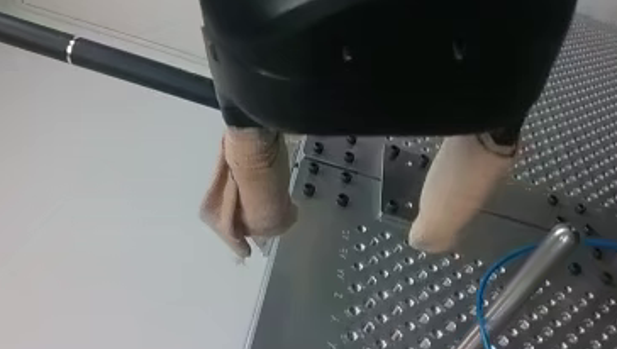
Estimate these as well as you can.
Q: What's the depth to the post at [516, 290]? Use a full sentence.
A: Measured from the camera, the post at [516, 290] is 0.237 metres away.
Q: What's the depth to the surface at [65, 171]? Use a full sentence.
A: Measured from the camera, the surface at [65, 171] is 1.181 metres away.
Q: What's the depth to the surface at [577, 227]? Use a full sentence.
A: Measured from the camera, the surface at [577, 227] is 0.488 metres away.
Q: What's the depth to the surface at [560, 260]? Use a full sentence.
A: Measured from the camera, the surface at [560, 260] is 0.217 metres away.
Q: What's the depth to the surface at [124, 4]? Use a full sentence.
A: Measured from the camera, the surface at [124, 4] is 1.698 metres away.
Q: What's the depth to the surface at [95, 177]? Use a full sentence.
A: Measured from the camera, the surface at [95, 177] is 1.190 metres away.
